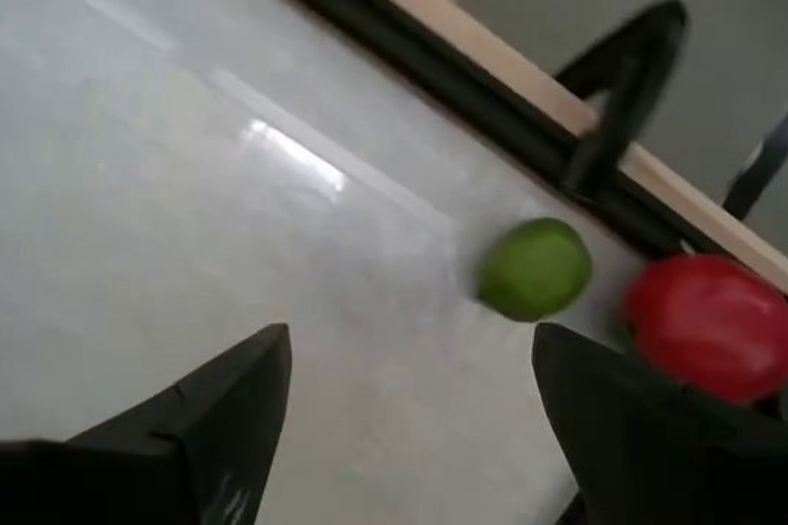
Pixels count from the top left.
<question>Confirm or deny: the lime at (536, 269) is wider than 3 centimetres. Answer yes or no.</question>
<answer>yes</answer>
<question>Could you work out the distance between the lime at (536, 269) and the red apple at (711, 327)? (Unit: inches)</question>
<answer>2.8 inches</answer>
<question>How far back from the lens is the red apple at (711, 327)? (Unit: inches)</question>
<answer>7.4 inches</answer>
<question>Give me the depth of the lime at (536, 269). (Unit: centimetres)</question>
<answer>21.5 centimetres</answer>
